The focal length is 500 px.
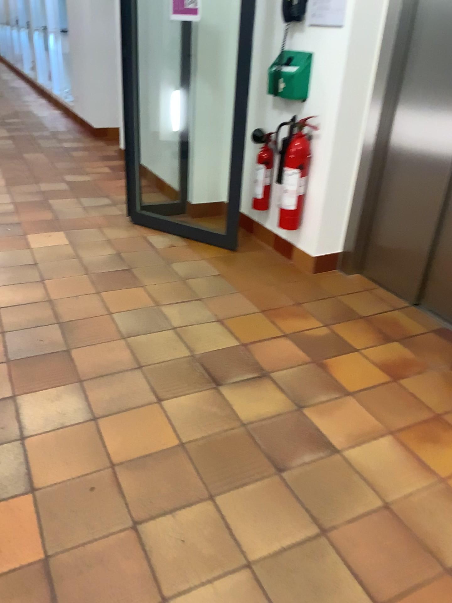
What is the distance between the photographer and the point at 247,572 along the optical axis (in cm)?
137

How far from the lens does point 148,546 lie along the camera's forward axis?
1.42m

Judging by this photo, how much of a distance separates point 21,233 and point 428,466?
9.55 feet

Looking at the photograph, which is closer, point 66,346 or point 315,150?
point 66,346

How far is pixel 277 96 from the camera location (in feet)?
10.1

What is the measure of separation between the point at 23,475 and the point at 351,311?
1818mm

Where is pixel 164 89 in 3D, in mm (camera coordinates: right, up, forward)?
(-510, 1738, 4238)

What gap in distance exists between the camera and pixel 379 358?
92.4 inches

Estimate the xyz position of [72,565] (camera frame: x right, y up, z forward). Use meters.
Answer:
(-0.41, -0.74, 1.36)

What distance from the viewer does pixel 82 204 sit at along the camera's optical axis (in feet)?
13.3

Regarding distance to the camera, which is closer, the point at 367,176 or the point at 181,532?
the point at 181,532

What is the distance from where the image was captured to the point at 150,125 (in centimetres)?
458

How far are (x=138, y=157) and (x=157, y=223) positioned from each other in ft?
4.34

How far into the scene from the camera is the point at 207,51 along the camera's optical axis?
135 inches

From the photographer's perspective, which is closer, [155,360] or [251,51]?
[155,360]

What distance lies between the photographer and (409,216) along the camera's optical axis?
2.80 metres

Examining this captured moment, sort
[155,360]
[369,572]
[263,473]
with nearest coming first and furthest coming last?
[369,572] → [263,473] → [155,360]

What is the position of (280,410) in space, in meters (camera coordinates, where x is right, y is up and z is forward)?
(0.22, -0.45, 1.98)

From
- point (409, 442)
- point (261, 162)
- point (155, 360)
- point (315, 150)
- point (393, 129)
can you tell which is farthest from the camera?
point (261, 162)

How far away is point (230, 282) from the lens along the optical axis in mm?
2967

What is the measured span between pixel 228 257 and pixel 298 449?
172 cm

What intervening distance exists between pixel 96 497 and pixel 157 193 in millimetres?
3047

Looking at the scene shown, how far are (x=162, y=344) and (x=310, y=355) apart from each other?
69 centimetres
